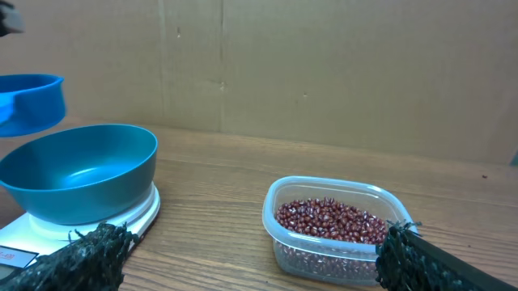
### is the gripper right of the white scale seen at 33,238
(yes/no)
yes

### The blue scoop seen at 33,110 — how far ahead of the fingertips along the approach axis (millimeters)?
180 millimeters along the approach axis.

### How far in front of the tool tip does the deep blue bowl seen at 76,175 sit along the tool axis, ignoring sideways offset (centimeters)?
The deep blue bowl seen at 76,175 is 24.9 centimeters ahead.

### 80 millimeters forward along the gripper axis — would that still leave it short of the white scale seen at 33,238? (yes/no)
yes

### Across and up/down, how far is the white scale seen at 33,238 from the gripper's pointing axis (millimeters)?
The alignment correction needed for the white scale seen at 33,238 in the end effector's frame is 254 millimeters to the left and 148 millimeters down.

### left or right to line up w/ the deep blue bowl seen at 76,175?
Left, that's it.

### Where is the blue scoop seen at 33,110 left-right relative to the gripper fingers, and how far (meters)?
Maybe 0.227 meters to the left.

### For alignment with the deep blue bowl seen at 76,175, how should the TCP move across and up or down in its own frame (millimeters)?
To center the deep blue bowl seen at 76,175 on the tool axis, the gripper moves 261 millimeters to the left and 125 millimeters down.

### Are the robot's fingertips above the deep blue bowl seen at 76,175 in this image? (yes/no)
No.

